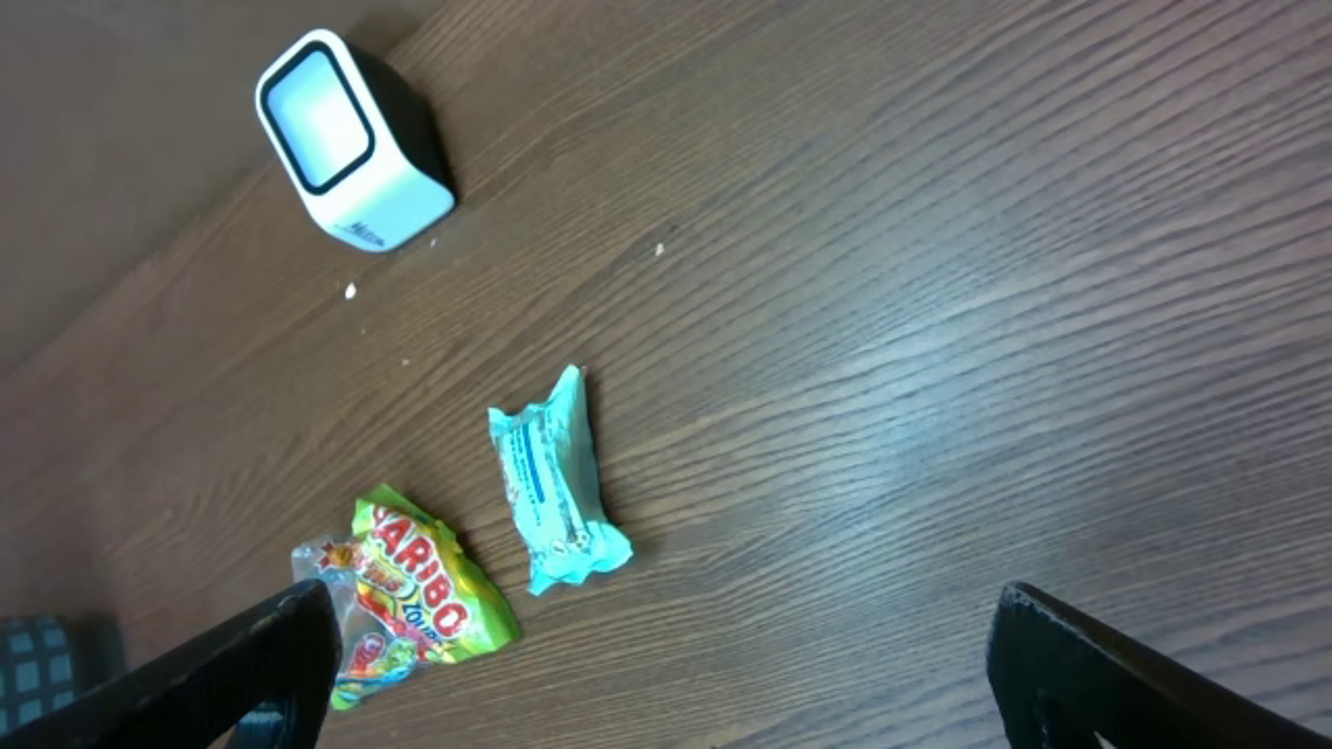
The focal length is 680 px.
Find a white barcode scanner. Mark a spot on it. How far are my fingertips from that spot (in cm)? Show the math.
Where the fingertips would meet: pixel (658, 619), depth ~ 9.5 cm
White barcode scanner: pixel (344, 117), depth ~ 44.3 cm
Ahead = object depth - fingertip depth = 44.3 - 9.5 = 34.8 cm
Right of the fingertips ~ -20.8 cm
Down from the fingertips ~ -20.3 cm
Straight-line distance = sqrt(ahead**2 + right**2 + down**2) = sqrt(34.8**2 + (-20.8)**2 + (-20.3)**2) = 45.3 cm
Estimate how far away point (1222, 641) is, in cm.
27.7
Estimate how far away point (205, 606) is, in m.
0.579
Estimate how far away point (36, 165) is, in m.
0.545
